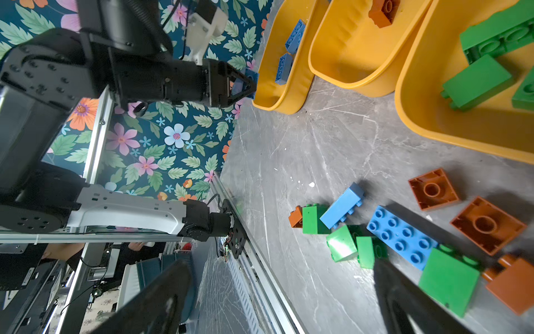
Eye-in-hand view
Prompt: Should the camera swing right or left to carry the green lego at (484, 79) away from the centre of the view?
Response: left

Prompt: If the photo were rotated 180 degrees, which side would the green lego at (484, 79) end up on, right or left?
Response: left

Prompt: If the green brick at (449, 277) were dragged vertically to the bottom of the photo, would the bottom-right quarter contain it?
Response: yes

